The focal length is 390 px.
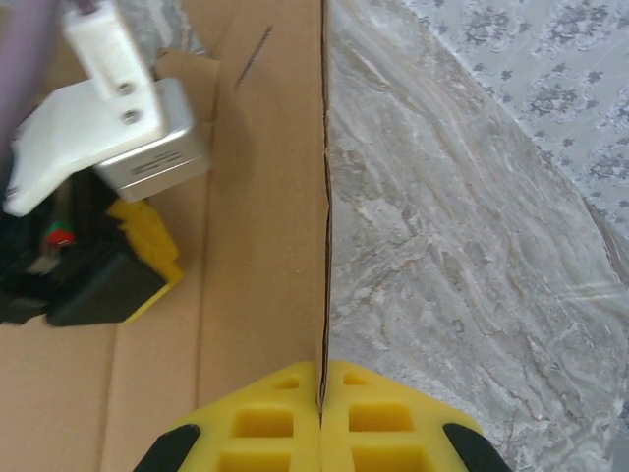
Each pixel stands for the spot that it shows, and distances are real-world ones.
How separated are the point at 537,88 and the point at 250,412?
19.77 inches

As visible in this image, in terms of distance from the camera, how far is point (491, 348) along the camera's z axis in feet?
1.177

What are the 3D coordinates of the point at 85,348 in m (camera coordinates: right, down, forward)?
(-0.136, 0.066, 0.224)

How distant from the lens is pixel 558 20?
0.384m

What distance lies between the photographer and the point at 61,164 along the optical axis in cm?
13.8

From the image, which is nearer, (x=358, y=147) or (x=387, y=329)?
(x=387, y=329)

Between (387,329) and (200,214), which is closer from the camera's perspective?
(200,214)

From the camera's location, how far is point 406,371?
1.034 ft

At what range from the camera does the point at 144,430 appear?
0.225m

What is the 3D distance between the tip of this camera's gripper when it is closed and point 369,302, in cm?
22.8

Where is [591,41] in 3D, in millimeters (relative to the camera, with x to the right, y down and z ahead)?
(277, -196, 382)

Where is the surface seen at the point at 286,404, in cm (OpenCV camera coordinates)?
(-0.5, 3.1, 7.1)

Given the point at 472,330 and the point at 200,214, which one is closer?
the point at 200,214

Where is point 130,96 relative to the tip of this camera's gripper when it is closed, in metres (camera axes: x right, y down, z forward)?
(-0.073, -0.090, 0.055)

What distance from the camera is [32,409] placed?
21.0 centimetres

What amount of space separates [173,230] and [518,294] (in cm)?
33.8

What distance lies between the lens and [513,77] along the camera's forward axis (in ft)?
1.465

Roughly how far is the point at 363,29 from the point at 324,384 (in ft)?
1.309

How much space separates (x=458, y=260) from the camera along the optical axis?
36.8cm

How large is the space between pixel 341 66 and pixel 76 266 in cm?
29.7

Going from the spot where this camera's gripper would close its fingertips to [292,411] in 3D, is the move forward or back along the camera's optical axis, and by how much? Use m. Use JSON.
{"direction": "back", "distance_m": 0.024}

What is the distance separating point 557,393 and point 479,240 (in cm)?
17.2

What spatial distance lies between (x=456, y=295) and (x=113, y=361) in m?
0.284

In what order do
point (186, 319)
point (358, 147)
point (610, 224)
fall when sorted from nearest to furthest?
point (186, 319)
point (358, 147)
point (610, 224)

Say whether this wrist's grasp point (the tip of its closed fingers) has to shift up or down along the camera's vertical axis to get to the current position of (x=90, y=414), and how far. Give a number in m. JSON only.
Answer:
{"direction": "down", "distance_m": 0.067}

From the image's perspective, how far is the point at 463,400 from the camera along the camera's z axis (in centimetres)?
33.1

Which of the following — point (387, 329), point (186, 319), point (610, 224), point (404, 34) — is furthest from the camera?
point (610, 224)
